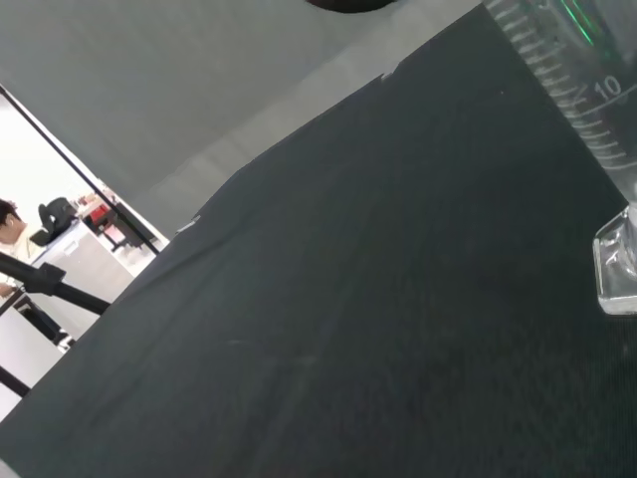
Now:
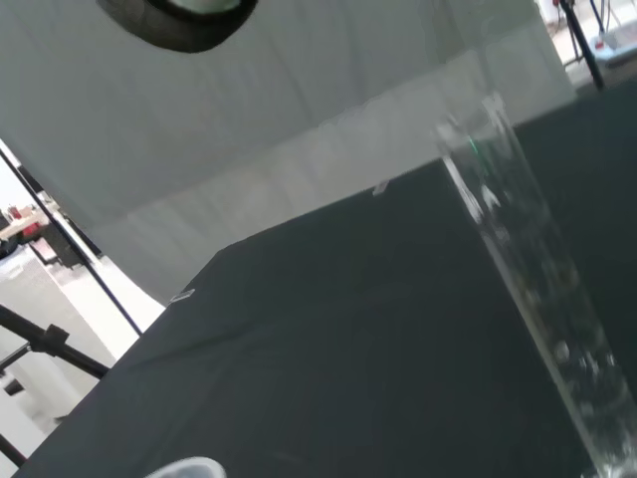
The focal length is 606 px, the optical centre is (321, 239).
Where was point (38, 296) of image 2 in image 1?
[96, 269]
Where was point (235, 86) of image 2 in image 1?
[250, 18]
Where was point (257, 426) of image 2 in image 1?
[223, 323]
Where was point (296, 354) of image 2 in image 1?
[277, 244]
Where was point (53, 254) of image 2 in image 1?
[122, 237]
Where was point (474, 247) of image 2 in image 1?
[483, 84]
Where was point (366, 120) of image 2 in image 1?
[394, 33]
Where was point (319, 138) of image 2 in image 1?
[346, 63]
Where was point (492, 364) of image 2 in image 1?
[491, 191]
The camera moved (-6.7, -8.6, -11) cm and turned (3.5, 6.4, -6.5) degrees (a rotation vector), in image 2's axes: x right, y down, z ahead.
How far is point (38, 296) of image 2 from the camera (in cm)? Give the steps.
Match in image 1: (96, 269)
Lens distortion: small
Without the rotation = (96, 269) rotated by (-3.5, -6.4, 6.5) degrees = (10, 278)
Disparity in x = 10 - 38 = -28 px
Pixels from centre = 10 - 321 = -311 px
Depth = (focal length × move right - pixels from centre × move ahead) / disparity = (606 × (-6.7) - (-311) × (-11)) / (-28) = (-4060.2 - 3421) / (-28) = -7481.2 / (-28) = 267.2 cm
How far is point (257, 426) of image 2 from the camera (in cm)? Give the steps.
Match in image 1: (223, 323)
Lens distortion: small
Without the rotation = (223, 323) rotated by (-3.5, -6.4, 6.5) degrees = (139, 348)
Disparity in x = 139 - 257 = -118 px
Pixels from centre = 139 - 321 = -182 px
Depth = (focal length × move right - pixels from centre × move ahead) / disparity = (606 × (-6.7) - (-182) × (-11)) / (-118) = (-4060.2 - 2002) / (-118) = -6062.2 / (-118) = 51.4 cm
